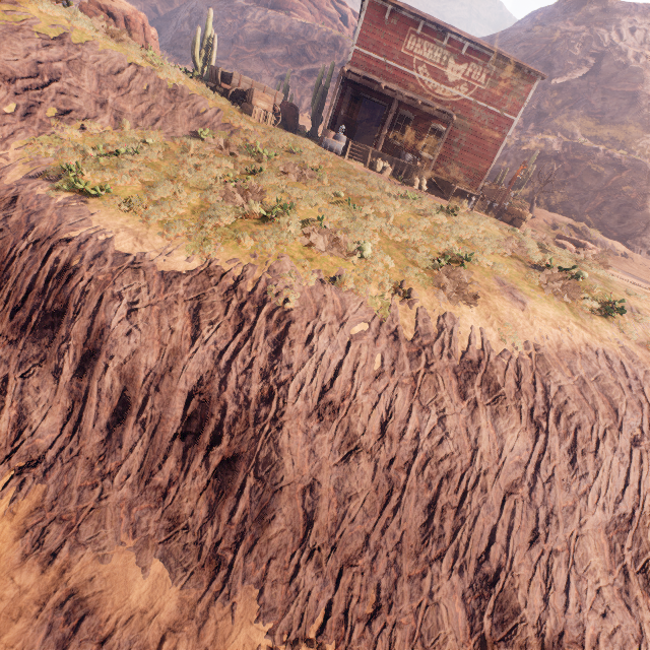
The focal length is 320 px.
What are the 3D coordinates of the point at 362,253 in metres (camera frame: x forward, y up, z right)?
(8.51, 1.87, 0.97)

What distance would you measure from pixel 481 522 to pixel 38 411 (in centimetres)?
937

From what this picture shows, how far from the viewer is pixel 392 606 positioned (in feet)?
20.4

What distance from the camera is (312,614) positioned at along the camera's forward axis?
6051 mm

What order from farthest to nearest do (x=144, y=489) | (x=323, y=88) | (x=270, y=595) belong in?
1. (x=323, y=88)
2. (x=144, y=489)
3. (x=270, y=595)

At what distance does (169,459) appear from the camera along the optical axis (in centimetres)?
671

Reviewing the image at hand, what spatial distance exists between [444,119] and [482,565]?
18.8 meters

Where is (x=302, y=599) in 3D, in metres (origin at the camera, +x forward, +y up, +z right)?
(6.13, -5.18, -0.43)

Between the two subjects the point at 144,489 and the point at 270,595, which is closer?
the point at 270,595

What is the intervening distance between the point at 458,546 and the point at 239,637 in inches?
172

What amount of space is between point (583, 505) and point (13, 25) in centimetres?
2043

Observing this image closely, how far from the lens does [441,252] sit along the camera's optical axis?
33.4ft

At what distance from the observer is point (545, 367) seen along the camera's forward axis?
25.5ft

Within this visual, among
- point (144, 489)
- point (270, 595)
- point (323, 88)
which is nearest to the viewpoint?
point (270, 595)

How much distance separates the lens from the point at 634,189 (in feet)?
89.4

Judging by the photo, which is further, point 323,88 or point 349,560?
point 323,88

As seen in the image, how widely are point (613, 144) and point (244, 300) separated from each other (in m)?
47.1

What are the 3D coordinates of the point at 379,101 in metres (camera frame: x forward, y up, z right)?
(18.09, 12.47, 3.03)

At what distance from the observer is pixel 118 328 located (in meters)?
6.54

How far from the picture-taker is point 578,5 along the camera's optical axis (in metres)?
46.6

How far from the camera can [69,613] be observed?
17.7 feet

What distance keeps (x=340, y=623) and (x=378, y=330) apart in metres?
5.61

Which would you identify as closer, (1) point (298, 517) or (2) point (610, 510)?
(1) point (298, 517)
